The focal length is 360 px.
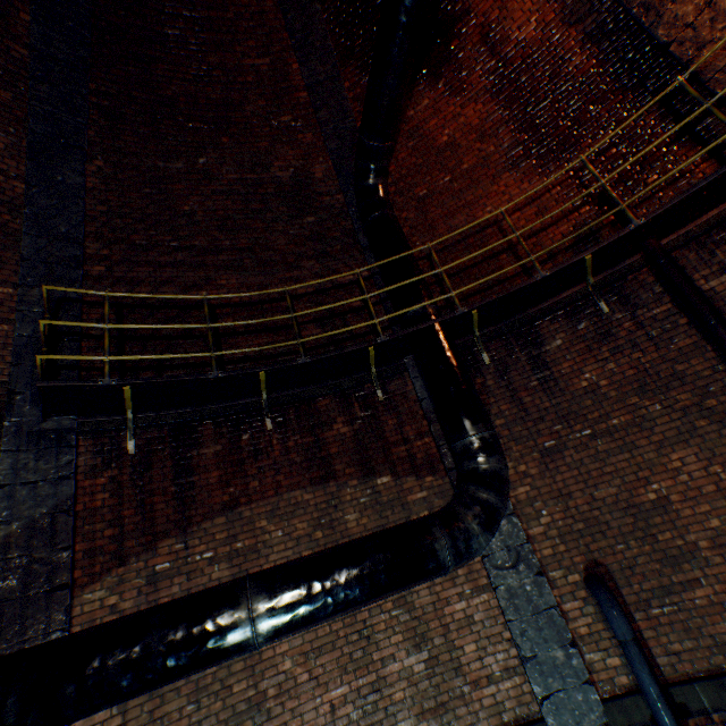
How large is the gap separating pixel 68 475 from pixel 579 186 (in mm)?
8393

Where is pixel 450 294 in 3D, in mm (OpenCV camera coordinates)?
(1285, -1003, 5305)

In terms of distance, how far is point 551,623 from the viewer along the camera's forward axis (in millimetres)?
4500

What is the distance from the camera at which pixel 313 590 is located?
342 cm

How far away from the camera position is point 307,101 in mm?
6746

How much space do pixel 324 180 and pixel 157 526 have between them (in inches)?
250

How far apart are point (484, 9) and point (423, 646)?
972 centimetres

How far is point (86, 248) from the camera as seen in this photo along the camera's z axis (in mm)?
5605

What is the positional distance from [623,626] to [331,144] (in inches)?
328

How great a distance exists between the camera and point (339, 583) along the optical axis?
3.49 meters

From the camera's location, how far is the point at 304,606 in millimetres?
3381

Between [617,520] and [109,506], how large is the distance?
259 inches

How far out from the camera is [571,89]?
19.2ft

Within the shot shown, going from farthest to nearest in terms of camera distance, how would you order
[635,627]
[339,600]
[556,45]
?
[556,45]
[635,627]
[339,600]

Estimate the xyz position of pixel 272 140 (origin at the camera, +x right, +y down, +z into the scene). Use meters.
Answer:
(-1.69, -4.18, 6.81)

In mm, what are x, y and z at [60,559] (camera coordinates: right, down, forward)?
(-3295, 2145, 3957)

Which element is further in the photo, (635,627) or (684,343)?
(684,343)

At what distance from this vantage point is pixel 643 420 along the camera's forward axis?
498cm

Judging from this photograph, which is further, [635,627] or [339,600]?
[635,627]

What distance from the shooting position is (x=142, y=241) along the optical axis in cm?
604

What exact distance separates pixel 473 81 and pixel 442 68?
60 cm

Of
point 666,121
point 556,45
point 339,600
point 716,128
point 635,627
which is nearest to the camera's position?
point 339,600

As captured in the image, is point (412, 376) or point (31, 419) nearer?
point (31, 419)
